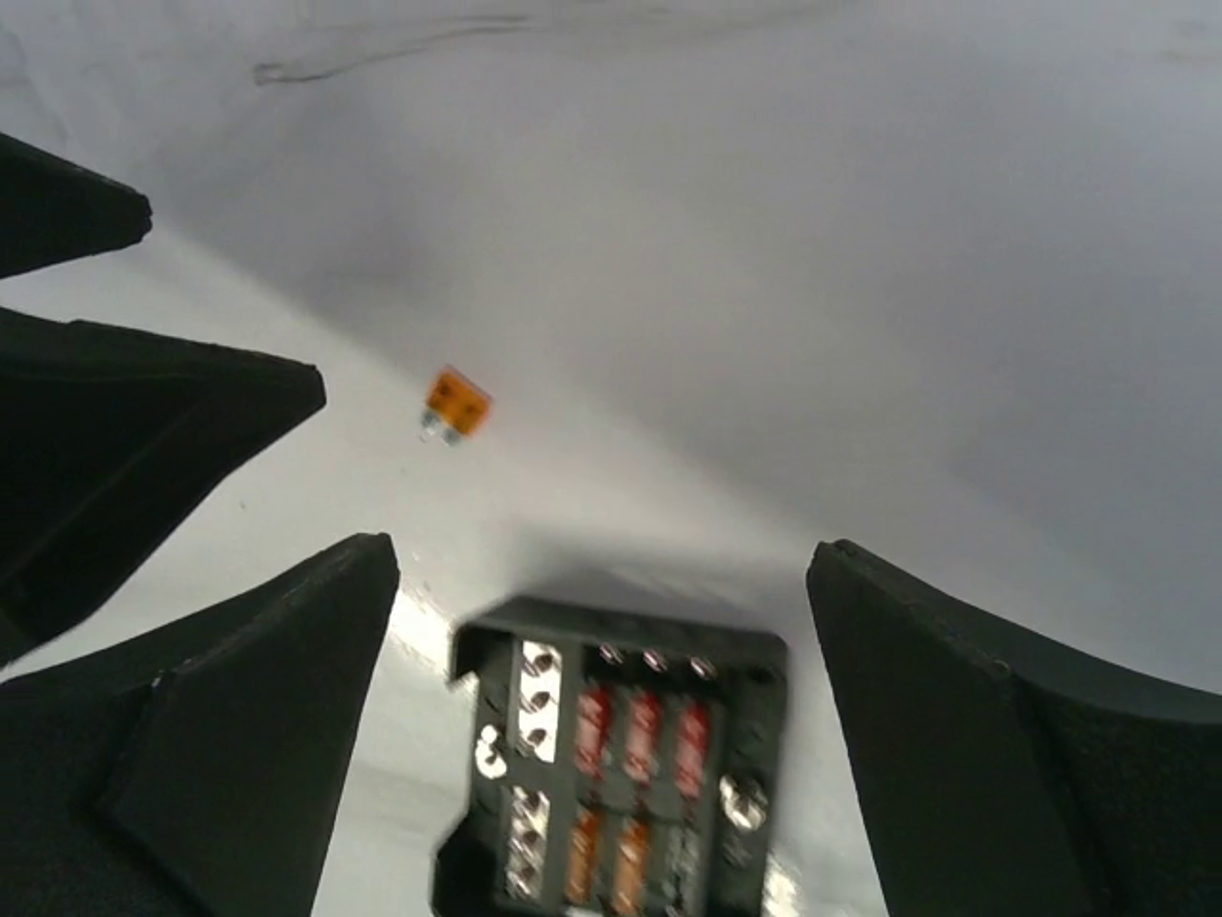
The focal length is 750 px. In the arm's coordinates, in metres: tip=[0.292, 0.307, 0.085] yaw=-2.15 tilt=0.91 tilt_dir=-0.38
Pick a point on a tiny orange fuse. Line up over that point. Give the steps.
Tiny orange fuse: pixel (455, 405)
Going straight down, the gripper lands at: (657, 529)
Offset right in the picture ~ -0.063 m
Offset up in the picture ~ 0.036 m
Picture right, in the arm's axes = (cos(yaw), sin(yaw)) = (cos(-2.15), sin(-2.15)) = (-0.547, -0.837)
Picture up, in the arm's axes = (-sin(yaw), cos(yaw)) = (0.837, -0.547)
Move = offset right * picture right + offset up * picture up = -0.063 * (-0.547, -0.837) + 0.036 * (0.837, -0.547) = (0.065, 0.033) m
New position = tip + move = (0.292, 0.307) + (0.065, 0.033) = (0.357, 0.340) m
Distance to move = sqrt(0.065**2 + 0.033**2) = 0.073 m
Lined up to begin with (within 0.02 m)? 0.073 >= 0.02, so no
